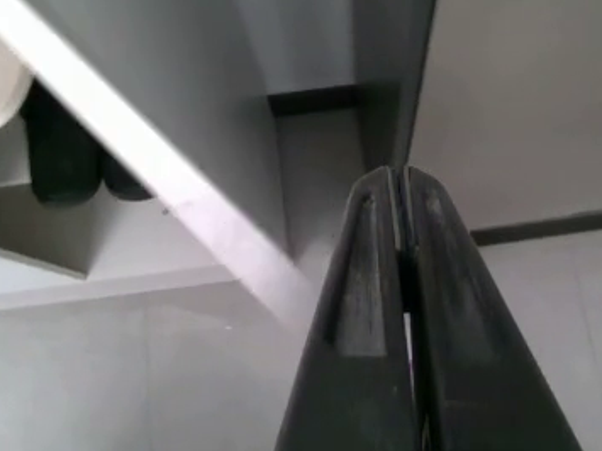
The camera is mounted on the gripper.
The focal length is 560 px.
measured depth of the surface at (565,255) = 38 in
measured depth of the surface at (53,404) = 41 in
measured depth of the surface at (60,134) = 26 in
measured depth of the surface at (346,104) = 42 in
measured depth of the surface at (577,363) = 37 in
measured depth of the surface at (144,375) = 40 in
